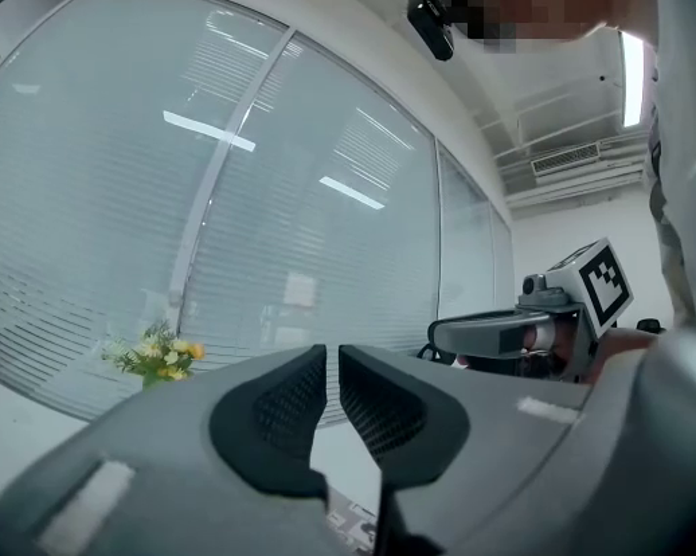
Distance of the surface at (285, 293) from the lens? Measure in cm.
57.2 centimetres

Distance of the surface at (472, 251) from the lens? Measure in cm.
139.8 centimetres

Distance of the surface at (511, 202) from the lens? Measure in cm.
234.8 centimetres

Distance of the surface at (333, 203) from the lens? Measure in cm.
66.7 centimetres

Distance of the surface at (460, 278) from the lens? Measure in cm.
124.0 centimetres

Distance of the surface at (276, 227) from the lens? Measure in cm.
54.8 centimetres

